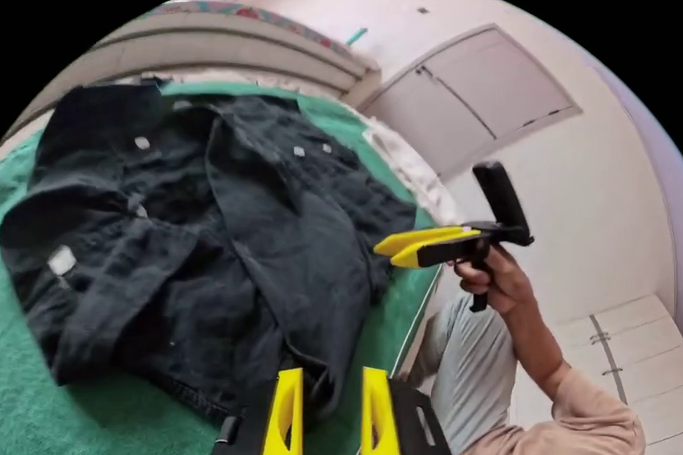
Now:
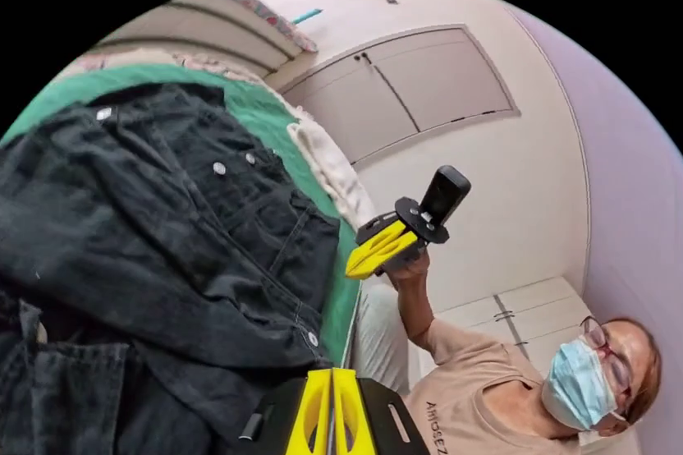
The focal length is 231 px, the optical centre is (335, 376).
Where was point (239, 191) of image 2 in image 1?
[317, 169]
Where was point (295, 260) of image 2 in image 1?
[371, 225]
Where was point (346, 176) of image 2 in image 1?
[425, 174]
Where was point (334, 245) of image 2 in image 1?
[410, 223]
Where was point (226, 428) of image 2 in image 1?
[274, 309]
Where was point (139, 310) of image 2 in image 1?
[225, 218]
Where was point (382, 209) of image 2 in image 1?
[471, 219]
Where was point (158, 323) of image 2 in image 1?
[238, 229]
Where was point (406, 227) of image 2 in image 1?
moved
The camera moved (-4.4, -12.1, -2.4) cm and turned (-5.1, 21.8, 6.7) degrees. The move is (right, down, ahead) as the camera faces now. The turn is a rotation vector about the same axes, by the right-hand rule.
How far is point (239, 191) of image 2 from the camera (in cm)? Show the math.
Same point in image 1: (317, 169)
Lens distortion: too large to triangulate
Estimated depth: about 28.5 cm
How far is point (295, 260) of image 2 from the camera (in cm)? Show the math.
Same point in image 1: (371, 225)
Lens distortion: too large to triangulate
Estimated depth: about 38.2 cm
